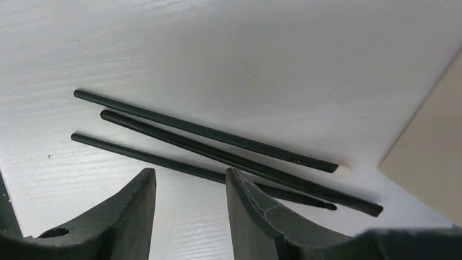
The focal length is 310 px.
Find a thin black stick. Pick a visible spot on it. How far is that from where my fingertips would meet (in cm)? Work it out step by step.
Where the fingertips would meet: pixel (190, 173), depth ≈ 15.0 cm
Thin black stick: pixel (227, 158), depth ≈ 18.0 cm
Ahead = object depth - fingertip depth = 18.0 - 15.0 = 3.0 cm
Right of the fingertips ≈ 2.1 cm
Down from the fingertips ≈ -0.5 cm
Distance = √(ahead² + right² + down²) = √(3.0² + 2.1² + (-0.5)²) = 3.7 cm
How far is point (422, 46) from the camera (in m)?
0.164
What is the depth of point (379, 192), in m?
0.189
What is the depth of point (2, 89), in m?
0.173
